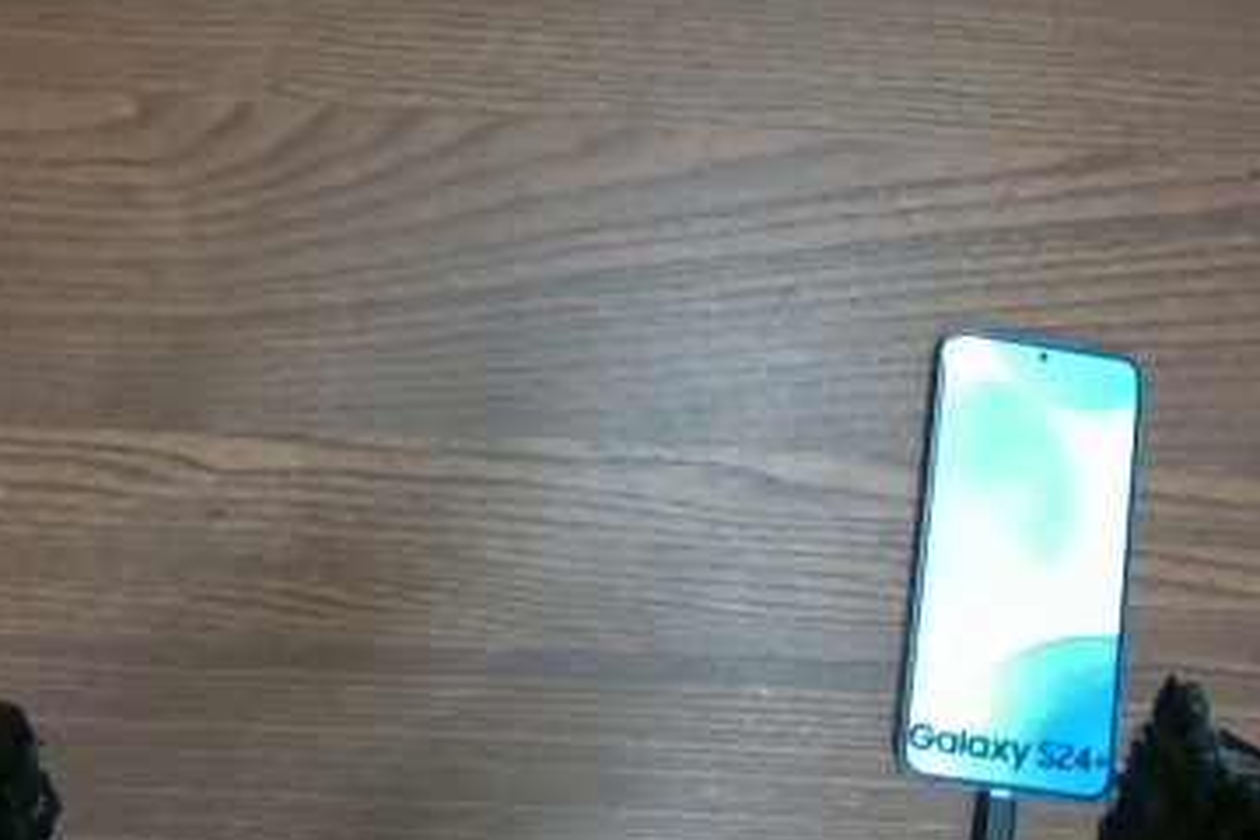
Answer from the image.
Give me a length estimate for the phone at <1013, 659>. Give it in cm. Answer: roughly 15.5 cm
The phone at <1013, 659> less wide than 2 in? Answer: no
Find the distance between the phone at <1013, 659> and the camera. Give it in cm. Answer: roughly 39.6 cm
